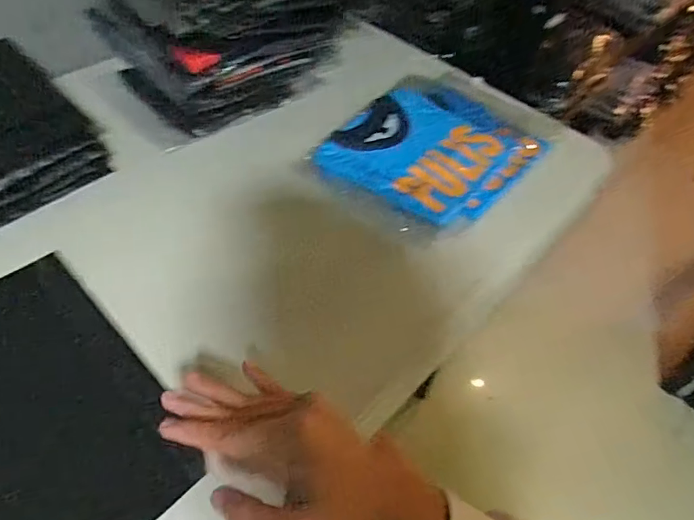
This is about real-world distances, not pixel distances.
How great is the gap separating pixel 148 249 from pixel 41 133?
0.169 m

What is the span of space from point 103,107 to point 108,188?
14.7 centimetres

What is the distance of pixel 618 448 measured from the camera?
3.308 feet

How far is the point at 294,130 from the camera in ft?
2.067

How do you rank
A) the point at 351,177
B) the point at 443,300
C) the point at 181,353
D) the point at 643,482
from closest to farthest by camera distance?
the point at 181,353 < the point at 443,300 < the point at 351,177 < the point at 643,482

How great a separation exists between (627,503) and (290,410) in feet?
3.291

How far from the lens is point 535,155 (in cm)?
61.2

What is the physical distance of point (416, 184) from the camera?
1.850 feet

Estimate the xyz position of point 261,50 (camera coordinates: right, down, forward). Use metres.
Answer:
(-0.105, -0.258, 0.627)

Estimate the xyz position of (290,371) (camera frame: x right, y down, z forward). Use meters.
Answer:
(-0.049, 0.098, 0.448)

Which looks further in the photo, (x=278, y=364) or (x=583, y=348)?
(x=583, y=348)

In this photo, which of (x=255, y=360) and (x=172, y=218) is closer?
(x=255, y=360)

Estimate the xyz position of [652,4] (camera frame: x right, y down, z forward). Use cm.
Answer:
(67.3, -56.5, 112.7)

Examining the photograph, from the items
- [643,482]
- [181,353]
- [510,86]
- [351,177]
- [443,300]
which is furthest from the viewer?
[643,482]

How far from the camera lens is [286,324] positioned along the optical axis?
481mm

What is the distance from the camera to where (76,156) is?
0.547m

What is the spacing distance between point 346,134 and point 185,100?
19.4 cm

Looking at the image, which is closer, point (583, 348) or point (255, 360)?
point (255, 360)

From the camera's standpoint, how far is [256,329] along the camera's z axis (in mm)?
475

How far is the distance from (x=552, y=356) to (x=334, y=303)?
76.6 cm

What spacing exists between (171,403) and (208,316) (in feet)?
0.482

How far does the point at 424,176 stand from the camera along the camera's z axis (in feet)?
1.878

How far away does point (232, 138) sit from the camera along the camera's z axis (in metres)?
0.612
